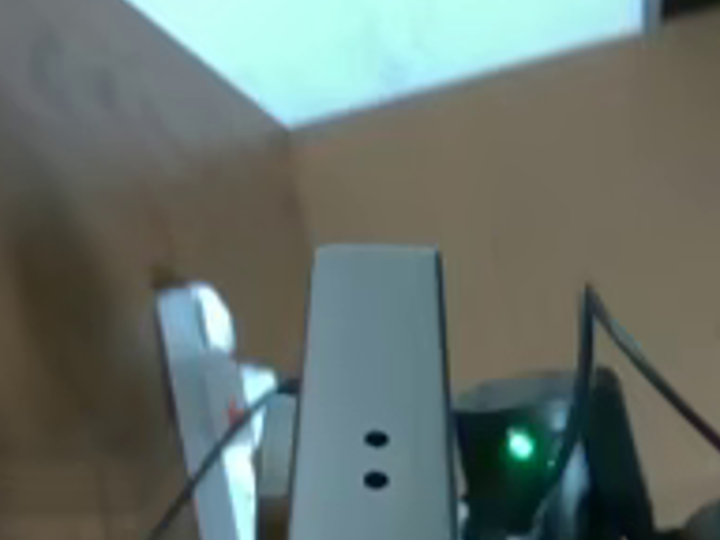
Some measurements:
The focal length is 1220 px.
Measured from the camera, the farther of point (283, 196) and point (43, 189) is point (283, 196).
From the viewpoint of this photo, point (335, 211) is 1.182 metres away.
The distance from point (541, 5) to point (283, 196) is 0.299 metres.
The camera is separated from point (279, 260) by 1.091 metres.
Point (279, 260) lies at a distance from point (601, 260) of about 0.291 metres.
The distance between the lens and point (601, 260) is 1.102 metres.
